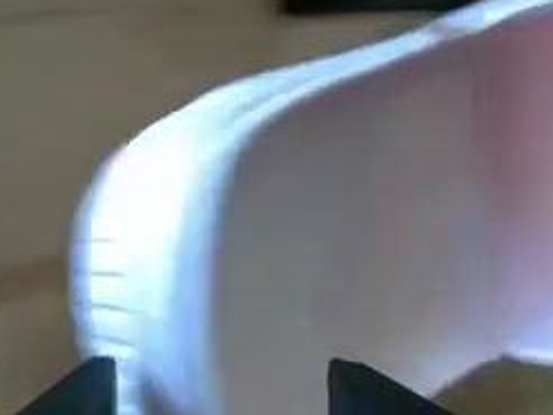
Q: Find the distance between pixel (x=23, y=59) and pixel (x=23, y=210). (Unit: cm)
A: 3.3 cm
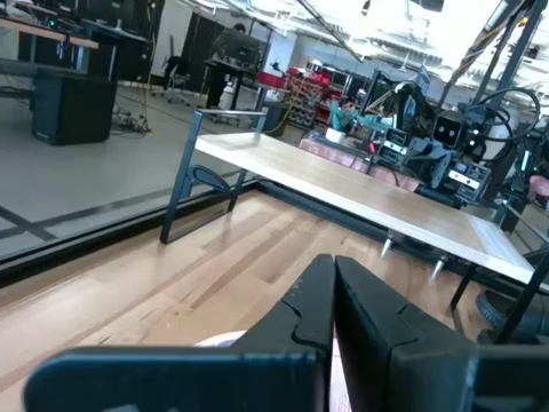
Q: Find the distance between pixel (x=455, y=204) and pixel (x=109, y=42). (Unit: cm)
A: 430.9 cm
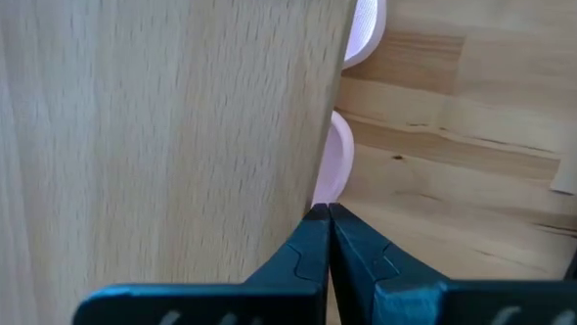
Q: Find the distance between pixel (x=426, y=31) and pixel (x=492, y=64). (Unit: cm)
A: 4.5 cm
